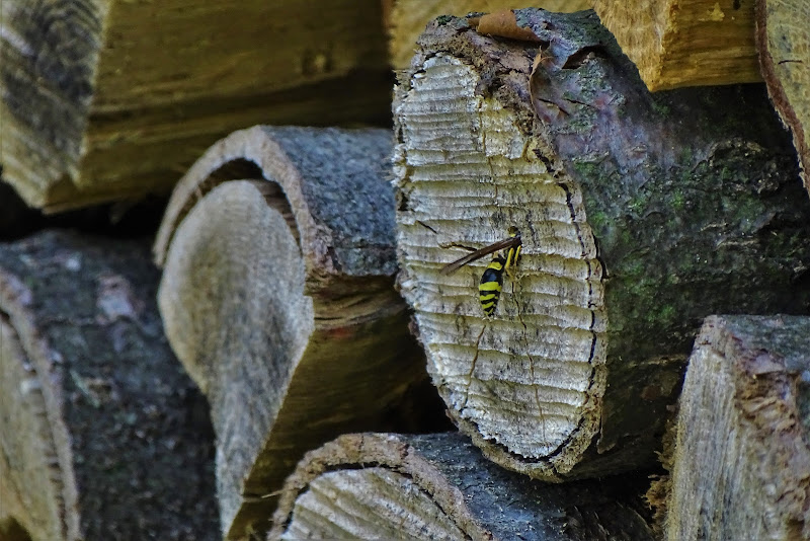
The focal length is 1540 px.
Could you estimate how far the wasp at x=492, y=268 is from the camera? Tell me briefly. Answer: The wasp at x=492, y=268 sits about 323 millimeters away.
